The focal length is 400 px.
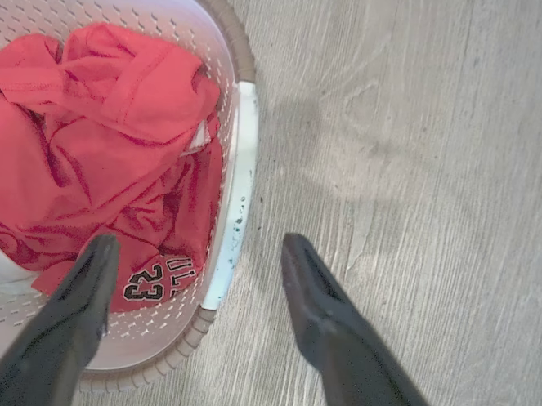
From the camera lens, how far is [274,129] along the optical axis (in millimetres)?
378

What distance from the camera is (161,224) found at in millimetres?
321

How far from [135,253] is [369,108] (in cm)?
24.5

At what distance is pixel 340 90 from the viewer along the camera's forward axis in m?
0.382

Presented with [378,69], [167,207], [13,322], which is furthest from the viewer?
[378,69]

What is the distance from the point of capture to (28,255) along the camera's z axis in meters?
0.302

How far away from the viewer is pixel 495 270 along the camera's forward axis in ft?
1.335

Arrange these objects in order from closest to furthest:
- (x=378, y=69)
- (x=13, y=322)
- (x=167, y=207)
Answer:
(x=13, y=322), (x=167, y=207), (x=378, y=69)

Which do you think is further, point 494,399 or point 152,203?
point 494,399

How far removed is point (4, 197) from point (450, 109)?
390 mm

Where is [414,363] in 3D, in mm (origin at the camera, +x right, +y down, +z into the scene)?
(127, 146, 404)

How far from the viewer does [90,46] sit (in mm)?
276

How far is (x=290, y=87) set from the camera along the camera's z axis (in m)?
0.377

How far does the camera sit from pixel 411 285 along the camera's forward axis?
400mm

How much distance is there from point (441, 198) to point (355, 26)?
0.174 meters

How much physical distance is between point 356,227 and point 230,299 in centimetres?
13.3

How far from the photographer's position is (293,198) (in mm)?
384

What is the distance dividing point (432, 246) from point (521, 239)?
0.079 meters

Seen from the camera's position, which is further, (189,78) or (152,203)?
(152,203)

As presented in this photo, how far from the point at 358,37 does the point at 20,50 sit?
0.295m

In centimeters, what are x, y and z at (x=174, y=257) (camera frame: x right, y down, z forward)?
(-8.0, 4.6, 32.9)

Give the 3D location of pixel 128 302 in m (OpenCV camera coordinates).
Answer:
(-0.110, 0.078, 0.304)

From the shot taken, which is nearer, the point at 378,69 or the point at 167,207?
the point at 167,207
